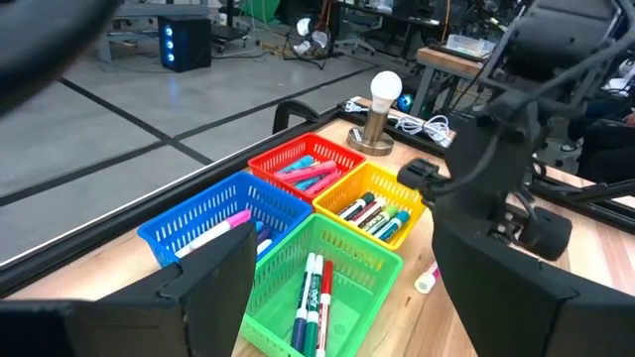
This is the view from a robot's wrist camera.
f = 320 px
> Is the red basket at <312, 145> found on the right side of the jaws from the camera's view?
no
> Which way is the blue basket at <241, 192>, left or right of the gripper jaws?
left
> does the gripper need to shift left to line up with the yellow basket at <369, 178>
no
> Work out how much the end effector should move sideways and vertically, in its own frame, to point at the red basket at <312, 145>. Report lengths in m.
left 0.025, down 0.074
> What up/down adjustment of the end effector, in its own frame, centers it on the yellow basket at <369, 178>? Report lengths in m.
down 0.111
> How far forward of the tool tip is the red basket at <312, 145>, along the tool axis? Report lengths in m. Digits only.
0.443
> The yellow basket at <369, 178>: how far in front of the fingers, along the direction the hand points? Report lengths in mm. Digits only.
379
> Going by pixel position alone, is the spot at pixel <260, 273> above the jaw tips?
no
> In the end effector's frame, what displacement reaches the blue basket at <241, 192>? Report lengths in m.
left 0.113, down 0.102, forward 0.294
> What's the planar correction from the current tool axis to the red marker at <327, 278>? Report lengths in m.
left 0.002, down 0.168
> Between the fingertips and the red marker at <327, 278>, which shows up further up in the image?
the fingertips
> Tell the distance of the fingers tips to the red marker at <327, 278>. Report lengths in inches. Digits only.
10.4
